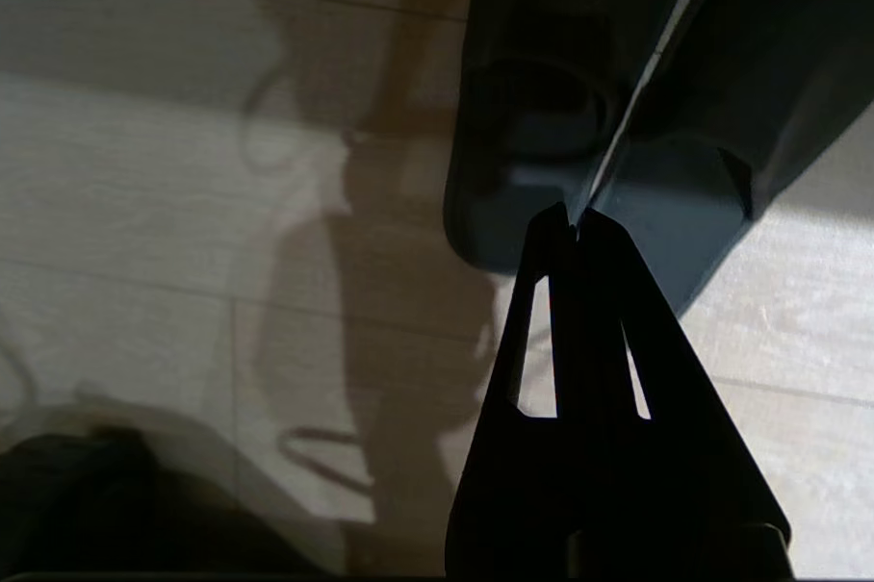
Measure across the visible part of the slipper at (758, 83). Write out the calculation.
True size ≈ 10.1 cm
Edge pixels: (683, 16), (828, 145)
Size in pixels = √((828 − 683)² + (145 − 16)²) = 194 px
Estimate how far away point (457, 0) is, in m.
0.340
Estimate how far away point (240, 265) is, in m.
0.403
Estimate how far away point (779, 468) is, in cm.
43.4
